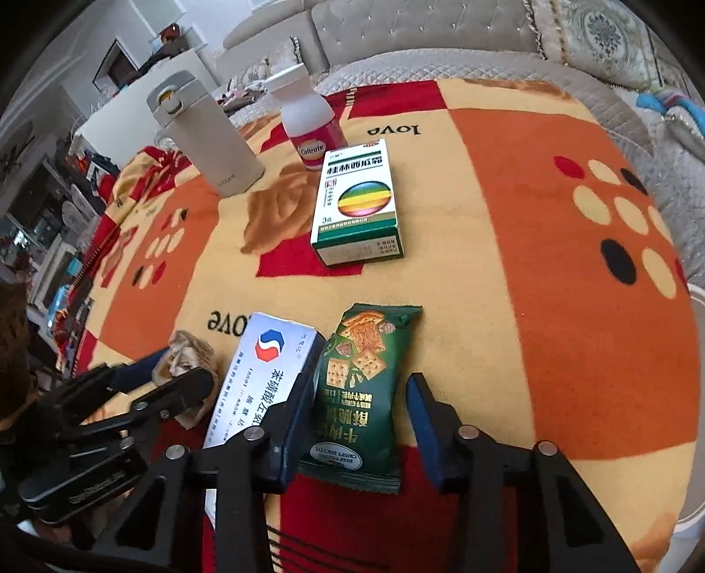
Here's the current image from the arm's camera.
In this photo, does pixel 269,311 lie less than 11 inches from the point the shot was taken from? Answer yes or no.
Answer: Yes
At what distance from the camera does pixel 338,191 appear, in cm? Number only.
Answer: 16.4
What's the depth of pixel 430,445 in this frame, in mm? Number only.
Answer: 78
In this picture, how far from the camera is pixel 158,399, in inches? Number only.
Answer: 4.4
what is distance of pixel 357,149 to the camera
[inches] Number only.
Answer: 7.2
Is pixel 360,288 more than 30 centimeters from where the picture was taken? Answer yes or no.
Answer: No
